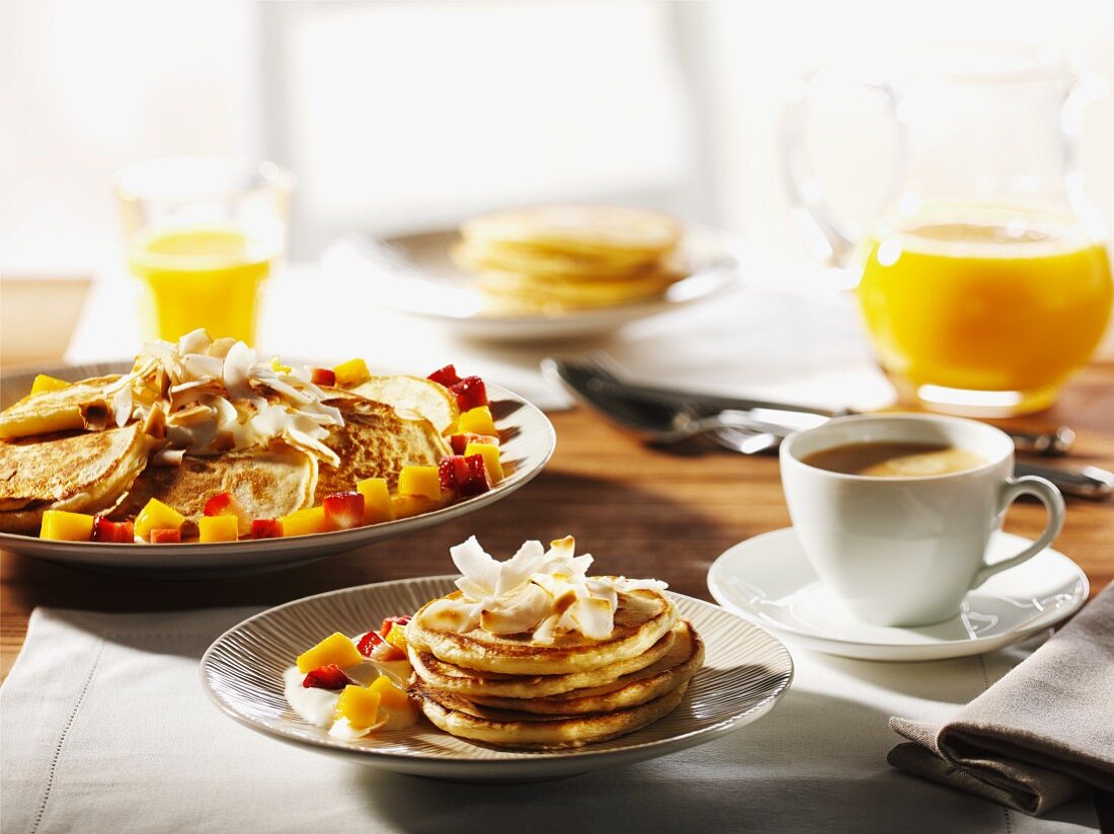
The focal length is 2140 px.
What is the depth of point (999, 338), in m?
1.216
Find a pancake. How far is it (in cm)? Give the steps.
Pixel: (537, 724)
Opposite edges: (425, 715), (670, 711)
Size in pixels = √((670 - 425)² + (715 - 711)²) = 245 px
Physical size ≈ 8.4 cm
Distance = focal length × physical size / size in pixels = 2140 × 8.4 / 245 = 73.4 cm
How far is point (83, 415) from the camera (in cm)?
96.0
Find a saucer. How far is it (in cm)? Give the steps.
Pixel: (834, 632)
Opposite edges: (711, 591), (1076, 608)
Size in pixels = √((1076 - 711)² + (608 - 591)²) = 365 px
Physical size ≈ 15.6 cm
Distance = focal length × physical size / size in pixels = 2140 × 15.6 / 365 = 91.5 cm
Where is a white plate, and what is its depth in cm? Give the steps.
Pixel: (446, 755)
Opposite edges: (201, 675), (780, 697)
Size in pixels = √((780 - 201)² + (697 - 675)²) = 579 px
Physical size ≈ 20.8 cm
Distance = focal length × physical size / size in pixels = 2140 × 20.8 / 579 = 76.9 cm
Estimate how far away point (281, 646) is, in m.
0.811
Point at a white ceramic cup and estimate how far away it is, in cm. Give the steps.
Pixel: (908, 517)
Opposite edges: (790, 514), (1061, 517)
Size in pixels = √((1061 - 790)² + (517 - 514)²) = 271 px
Physical size ≈ 11.3 cm
Distance = focal length × physical size / size in pixels = 2140 × 11.3 / 271 = 89.2 cm
